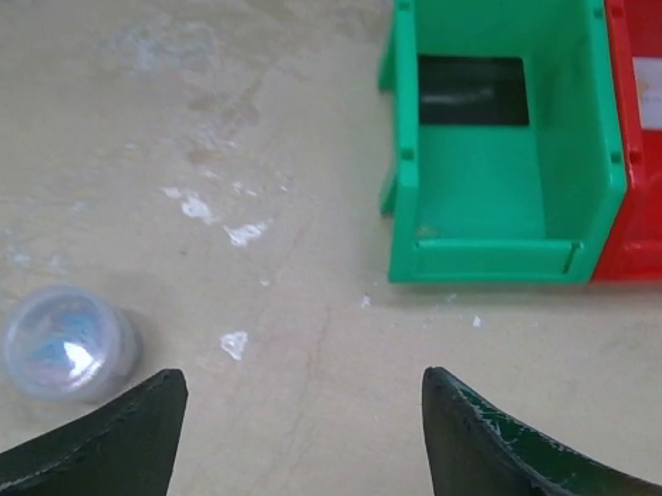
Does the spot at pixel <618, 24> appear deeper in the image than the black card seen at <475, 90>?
no

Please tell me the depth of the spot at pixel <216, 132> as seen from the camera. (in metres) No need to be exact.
It's 0.37 m away.

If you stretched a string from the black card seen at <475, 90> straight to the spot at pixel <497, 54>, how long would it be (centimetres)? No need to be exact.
Roughly 3 cm in a straight line.

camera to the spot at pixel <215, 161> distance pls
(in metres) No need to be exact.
Close to 0.37 m.

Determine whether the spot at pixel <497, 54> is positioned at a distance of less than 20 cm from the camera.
no

